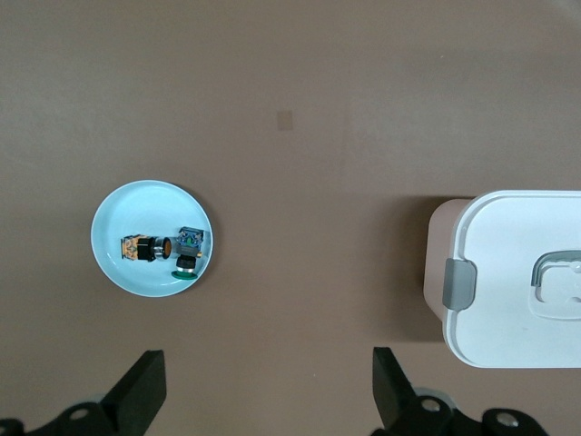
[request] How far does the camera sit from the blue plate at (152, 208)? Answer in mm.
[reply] 547 millimetres
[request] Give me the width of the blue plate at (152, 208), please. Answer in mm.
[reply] 184 millimetres
